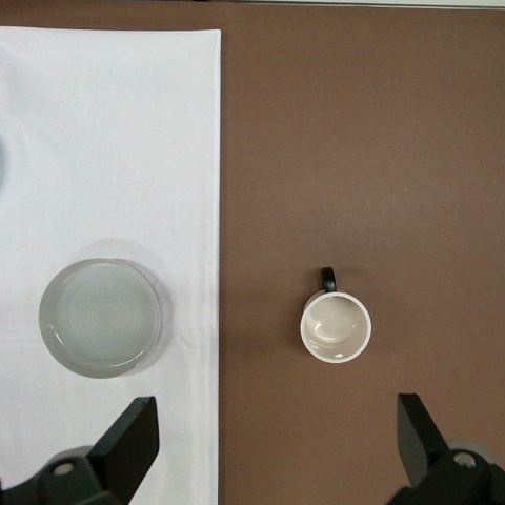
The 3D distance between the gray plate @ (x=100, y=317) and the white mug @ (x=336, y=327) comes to 36 cm.
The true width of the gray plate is 19 cm.
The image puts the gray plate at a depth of 62 cm.
